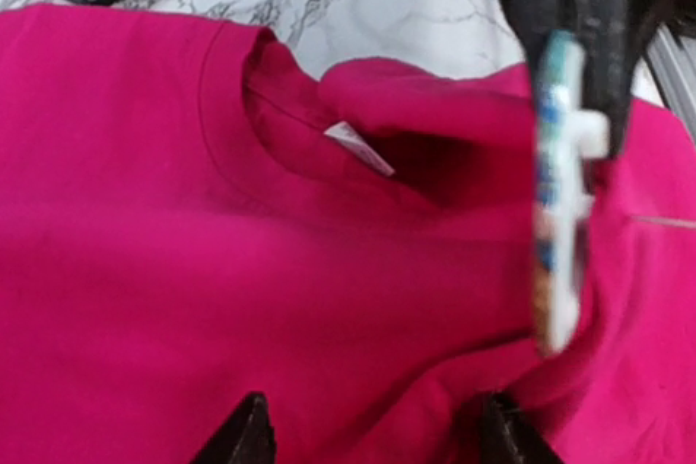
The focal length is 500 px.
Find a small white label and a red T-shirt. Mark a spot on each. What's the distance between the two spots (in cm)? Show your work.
Small white label: pixel (342, 132), depth ≈ 18.2 cm
Red T-shirt: pixel (60, 117), depth ≈ 18.8 cm
Difference in the image plane ≈ 12.6 cm
Depth difference = 18.8 - 18.2 = 0.6 cm
Straight-line distance = √(difference in the image plane² + depth difference²) = √(12.6² + 0.6²) = 12.6 cm
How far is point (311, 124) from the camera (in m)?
0.19
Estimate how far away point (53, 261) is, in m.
0.15
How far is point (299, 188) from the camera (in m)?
0.18
